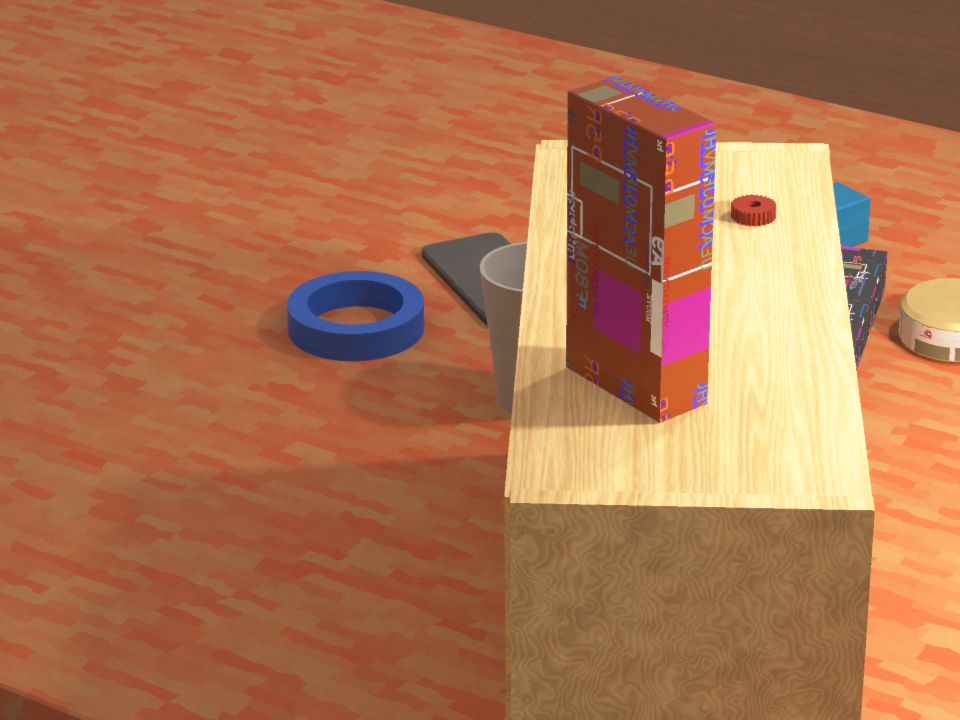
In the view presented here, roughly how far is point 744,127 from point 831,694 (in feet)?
3.517

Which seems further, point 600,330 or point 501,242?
point 501,242

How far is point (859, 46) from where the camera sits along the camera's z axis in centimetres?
486.6

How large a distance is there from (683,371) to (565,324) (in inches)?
5.17

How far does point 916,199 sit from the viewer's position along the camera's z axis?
2.451 m

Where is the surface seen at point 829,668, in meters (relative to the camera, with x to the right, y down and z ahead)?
(0.194, 0.171, 1.585)

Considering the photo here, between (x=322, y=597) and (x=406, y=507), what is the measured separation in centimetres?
12.6

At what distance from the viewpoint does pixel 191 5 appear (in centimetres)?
286.4

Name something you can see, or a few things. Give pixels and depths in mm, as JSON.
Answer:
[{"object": "box", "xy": [639, 246], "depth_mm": 1583}]

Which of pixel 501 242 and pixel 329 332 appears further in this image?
pixel 501 242

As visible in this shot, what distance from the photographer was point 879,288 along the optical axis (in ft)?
7.428

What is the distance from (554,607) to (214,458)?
0.559 metres

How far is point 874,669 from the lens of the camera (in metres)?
1.836

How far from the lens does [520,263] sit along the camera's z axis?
213.7 centimetres

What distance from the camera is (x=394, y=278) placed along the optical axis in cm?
227.6

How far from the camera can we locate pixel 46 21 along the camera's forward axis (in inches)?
111.41

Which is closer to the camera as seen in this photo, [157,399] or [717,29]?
[157,399]

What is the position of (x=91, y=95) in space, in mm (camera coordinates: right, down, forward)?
(-362, -247, 2666)
